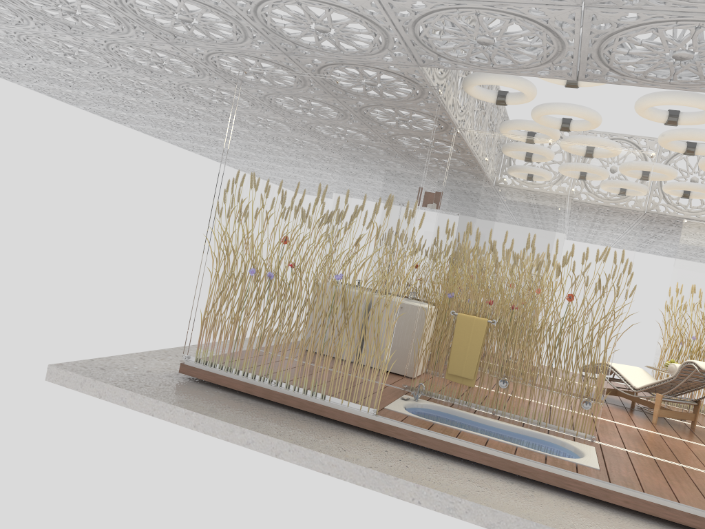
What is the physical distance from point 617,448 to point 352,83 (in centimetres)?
389

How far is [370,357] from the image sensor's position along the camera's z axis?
479 cm

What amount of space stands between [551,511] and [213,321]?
3027mm

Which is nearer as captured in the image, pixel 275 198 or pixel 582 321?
pixel 275 198

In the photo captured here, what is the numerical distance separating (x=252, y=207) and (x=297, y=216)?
0.43 m

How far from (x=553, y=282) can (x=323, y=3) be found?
10.4 feet

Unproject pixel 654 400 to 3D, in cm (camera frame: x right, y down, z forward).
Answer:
(426, 192, 862)

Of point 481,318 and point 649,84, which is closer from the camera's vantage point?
point 649,84

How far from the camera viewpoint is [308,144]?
5055 mm

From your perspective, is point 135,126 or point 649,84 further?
point 135,126

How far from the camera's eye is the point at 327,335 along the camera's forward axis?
4919 millimetres

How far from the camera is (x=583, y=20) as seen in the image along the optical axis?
352cm

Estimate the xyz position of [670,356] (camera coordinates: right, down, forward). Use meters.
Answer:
(4.47, 1.29, 8.58)

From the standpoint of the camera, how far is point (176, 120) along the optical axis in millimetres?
10103

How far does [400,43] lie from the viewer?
4.51 meters

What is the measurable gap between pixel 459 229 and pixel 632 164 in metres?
1.61

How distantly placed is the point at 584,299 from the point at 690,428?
2.93 m

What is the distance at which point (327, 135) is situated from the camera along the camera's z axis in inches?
197

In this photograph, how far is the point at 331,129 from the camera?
499 centimetres

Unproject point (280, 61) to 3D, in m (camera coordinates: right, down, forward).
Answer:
(-0.66, -1.85, 5.56)

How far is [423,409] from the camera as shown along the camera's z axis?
552cm

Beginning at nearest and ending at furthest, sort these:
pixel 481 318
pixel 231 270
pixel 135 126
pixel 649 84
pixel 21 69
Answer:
pixel 649 84 → pixel 231 270 → pixel 481 318 → pixel 21 69 → pixel 135 126

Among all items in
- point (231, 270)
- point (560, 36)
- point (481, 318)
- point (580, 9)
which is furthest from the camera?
point (481, 318)
